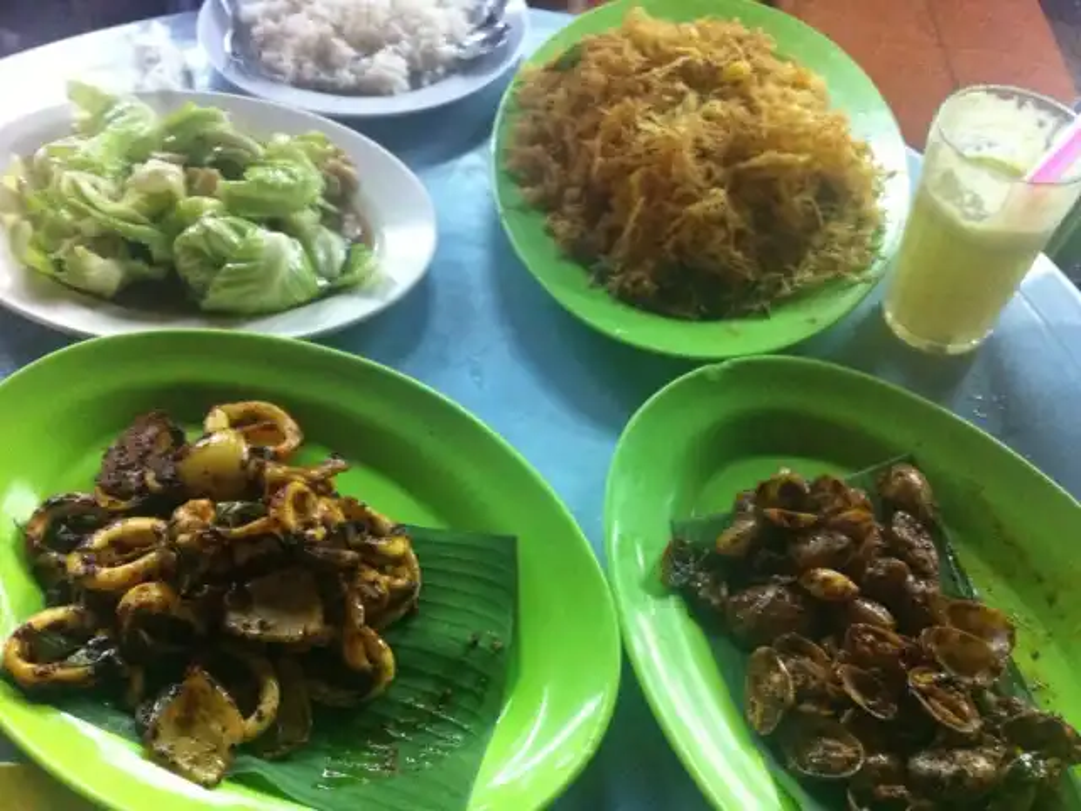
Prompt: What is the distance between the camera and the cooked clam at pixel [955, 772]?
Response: 69.6 cm

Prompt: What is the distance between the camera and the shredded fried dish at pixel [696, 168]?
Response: 94.8 cm

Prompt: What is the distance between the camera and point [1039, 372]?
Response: 96.2 cm

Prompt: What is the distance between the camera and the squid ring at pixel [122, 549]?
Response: 72.1 cm

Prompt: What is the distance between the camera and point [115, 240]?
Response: 86.6 cm

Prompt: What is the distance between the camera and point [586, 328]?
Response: 93.0 cm

